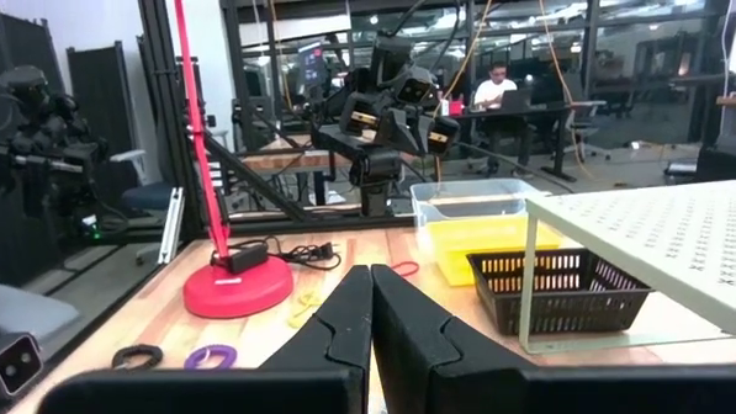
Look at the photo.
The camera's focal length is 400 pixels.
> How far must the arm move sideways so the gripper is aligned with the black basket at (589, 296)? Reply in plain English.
For the black basket at (589, 296): 232 millimeters right.
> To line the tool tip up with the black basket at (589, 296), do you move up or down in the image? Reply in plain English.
In the picture, down.
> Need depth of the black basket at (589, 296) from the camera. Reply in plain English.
The depth is 384 millimeters.
